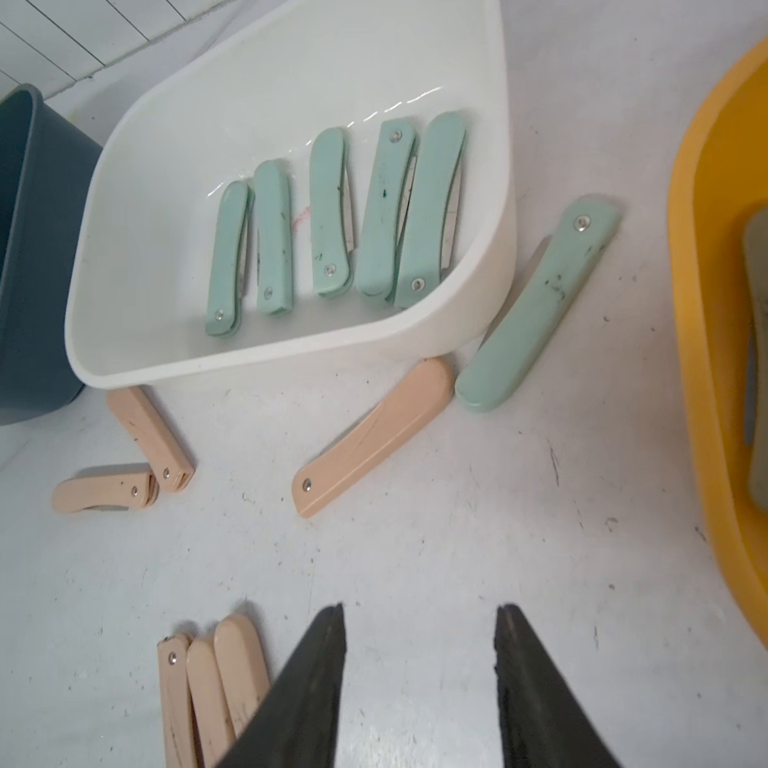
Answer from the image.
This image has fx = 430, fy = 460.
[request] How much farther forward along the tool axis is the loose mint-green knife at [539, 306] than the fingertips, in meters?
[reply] 0.114 meters
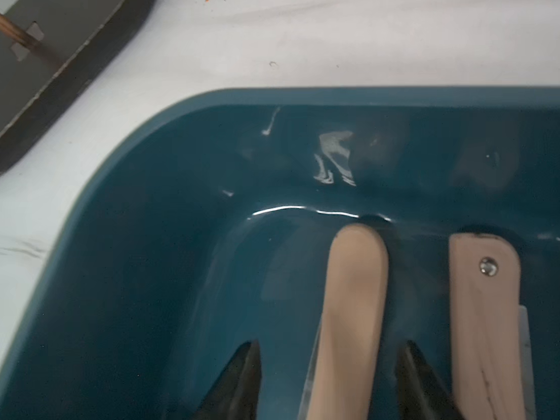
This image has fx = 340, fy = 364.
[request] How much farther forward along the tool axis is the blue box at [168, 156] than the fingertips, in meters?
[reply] 0.041 meters
